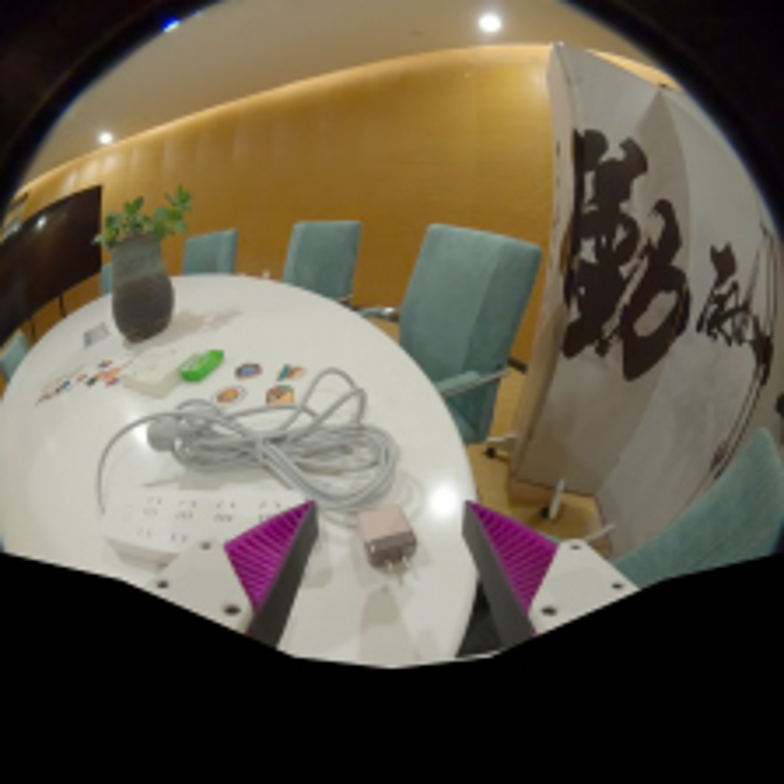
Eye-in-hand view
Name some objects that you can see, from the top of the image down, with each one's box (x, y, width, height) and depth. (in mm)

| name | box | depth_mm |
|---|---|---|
| teal office chair | [284, 220, 76, 84] | 1356 |
| teal office chair | [360, 224, 182, 220] | 852 |
| teal office chair | [182, 228, 56, 48] | 1569 |
| colorful sticker | [276, 364, 28, 18] | 480 |
| gray coiled cable | [98, 368, 301, 143] | 272 |
| colorful sticker | [214, 385, 31, 21] | 421 |
| colorful sticker | [266, 385, 28, 21] | 427 |
| white power strip | [102, 486, 202, 78] | 185 |
| beige power adapter | [357, 508, 59, 59] | 217 |

